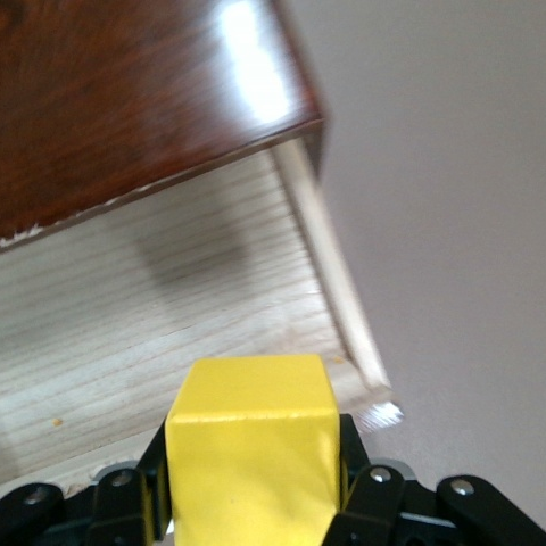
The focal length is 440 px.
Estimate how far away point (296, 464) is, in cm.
12.7
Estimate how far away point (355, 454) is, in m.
0.127
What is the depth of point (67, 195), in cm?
19.9
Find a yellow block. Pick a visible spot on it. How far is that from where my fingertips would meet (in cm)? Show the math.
Where the fingertips would meet: at (259, 435), depth ≈ 16.4 cm
Yellow block: at (254, 420), depth ≈ 12.4 cm
Forward = object depth − fingertip depth = 12.4 − 16.4 = -4.0 cm
Right of the fingertips ≈ 0.1 cm
Down from the fingertips ≈ -1.9 cm
Distance = √(forward² + right² + down²) = √((-4.0)² + 0.1² + (-1.9)²) = 4.4 cm
